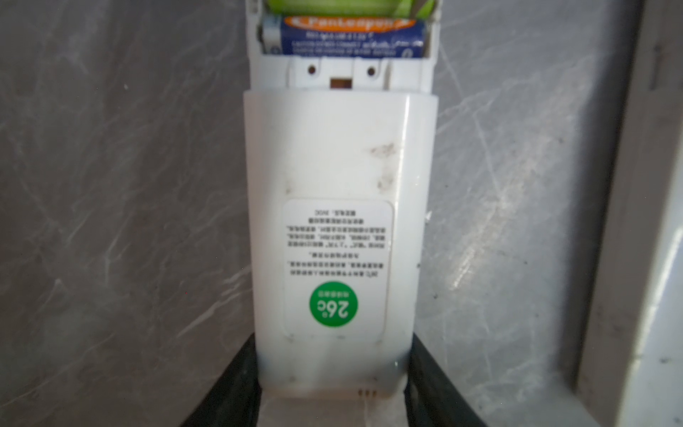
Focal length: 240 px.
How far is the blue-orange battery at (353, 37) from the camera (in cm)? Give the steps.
Actual size ≈ 4.3 cm
Opposite edges: (262, 35), (425, 39)
Size in pixels = sqrt((425 - 262)^2 + (39 - 35)^2) = 163 px
Distance = focal length * actual size / size in pixels = 240 * 4.3 / 163 = 6.3 cm
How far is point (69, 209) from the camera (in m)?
0.109
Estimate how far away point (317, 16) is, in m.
0.063
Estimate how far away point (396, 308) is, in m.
0.074
